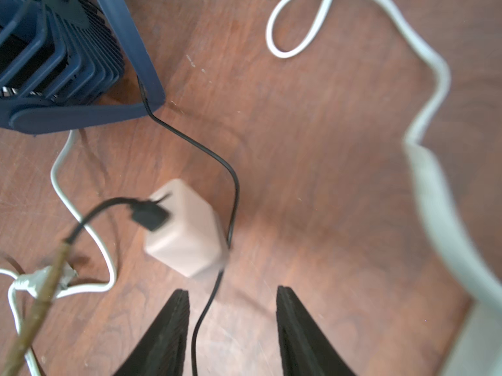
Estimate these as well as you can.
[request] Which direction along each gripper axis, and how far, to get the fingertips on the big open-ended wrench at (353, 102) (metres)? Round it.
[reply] not in view
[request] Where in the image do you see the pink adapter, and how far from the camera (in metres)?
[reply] (184, 229), 0.11 m
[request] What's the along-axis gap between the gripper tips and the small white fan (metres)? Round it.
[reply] no small white fan in this image
